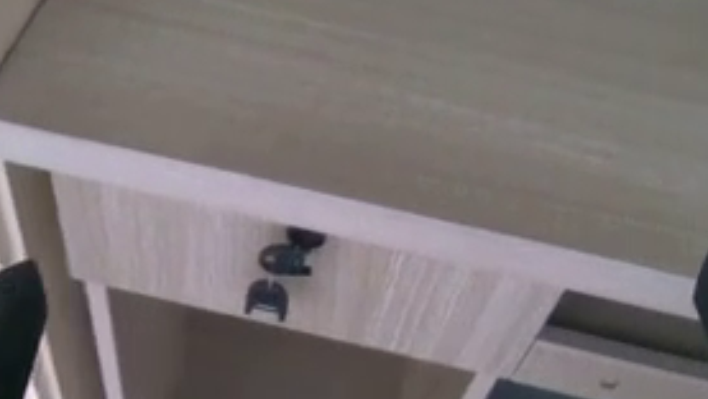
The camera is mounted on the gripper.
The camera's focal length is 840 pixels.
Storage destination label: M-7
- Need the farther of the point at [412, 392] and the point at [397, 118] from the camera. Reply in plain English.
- It would be the point at [412, 392].
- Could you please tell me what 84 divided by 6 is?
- 84 divided by 6 is 14.
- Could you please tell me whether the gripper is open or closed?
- The gripper is open, with its dark fingers far apart at the two sides of the view.
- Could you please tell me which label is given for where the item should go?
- The destination label is M-7.
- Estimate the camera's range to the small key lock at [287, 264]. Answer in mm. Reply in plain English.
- Roughly 449 mm.
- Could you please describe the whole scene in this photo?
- The photo looks down at a piece of furniture with a wood-grain top and a pale front edge. Below the top is a light wood-grain drawer with dark keys hanging at its front, and there are open spaces underneath. Dark shapes show at the left and right edges of the view.
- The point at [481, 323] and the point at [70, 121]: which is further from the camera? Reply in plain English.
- the point at [481, 323]
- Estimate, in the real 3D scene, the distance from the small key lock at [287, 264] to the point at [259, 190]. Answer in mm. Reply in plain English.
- Roughly 51 mm in a straight line.
